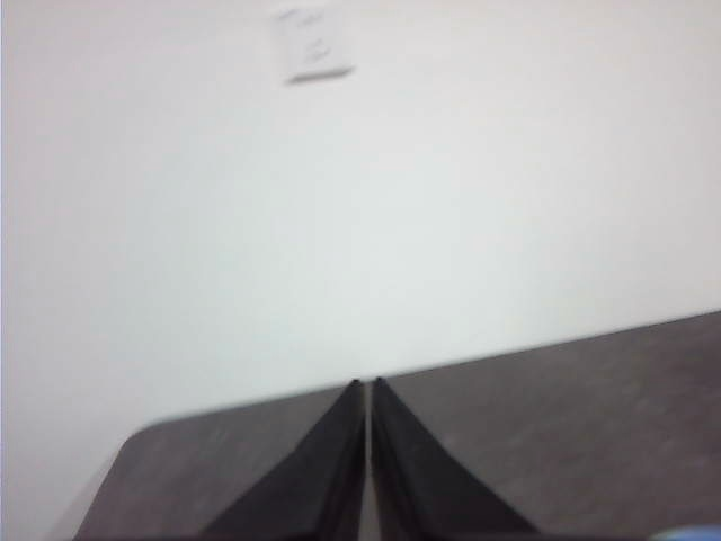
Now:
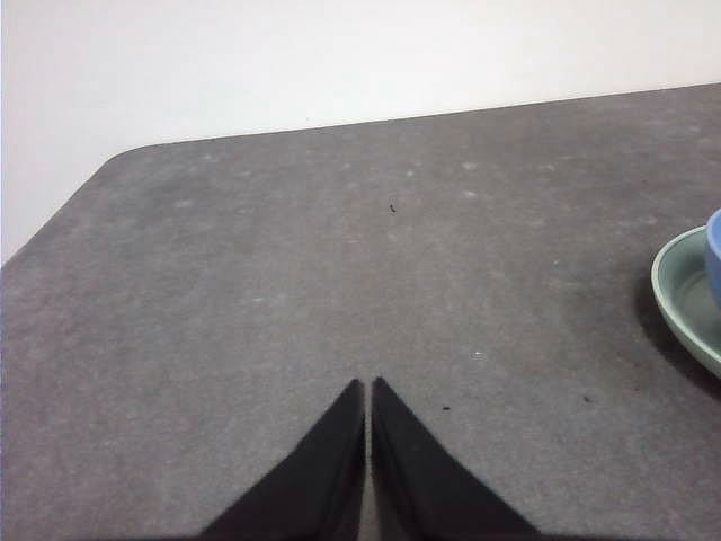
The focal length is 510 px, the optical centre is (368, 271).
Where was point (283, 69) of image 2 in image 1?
[273, 353]
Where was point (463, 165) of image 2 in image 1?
hidden
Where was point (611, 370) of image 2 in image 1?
out of view
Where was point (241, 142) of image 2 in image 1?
[236, 418]
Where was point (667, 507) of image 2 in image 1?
out of view
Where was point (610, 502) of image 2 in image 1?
out of view
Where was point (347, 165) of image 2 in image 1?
hidden
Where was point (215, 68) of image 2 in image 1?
[214, 359]
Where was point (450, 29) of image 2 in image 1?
[410, 311]
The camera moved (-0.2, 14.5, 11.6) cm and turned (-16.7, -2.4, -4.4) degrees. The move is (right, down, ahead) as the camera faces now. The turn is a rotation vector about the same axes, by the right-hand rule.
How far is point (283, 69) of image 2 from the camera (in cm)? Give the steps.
Same point in image 1: (273, 353)
Lens distortion: small
Corrected for the turn = (273, 353) rotated by (16.7, 2.4, 4.4) degrees = (295, 197)
Parallax in y = 197 − 69 = 128 px
Pixels from centre = 197 − 271 = -74 px
Depth = (focal length × move down − pixels from centre × move ahead) / parallax = (510 × 14.5 − (-74) × 11.6) / 128 = (7395 − (-858.4)) / 128 = 8253.4 / 128 = 64.5 cm
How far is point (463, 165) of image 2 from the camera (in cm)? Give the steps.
Same point in image 1: hidden, so can't triangulate
Estimated depth ≈ 54.6 cm
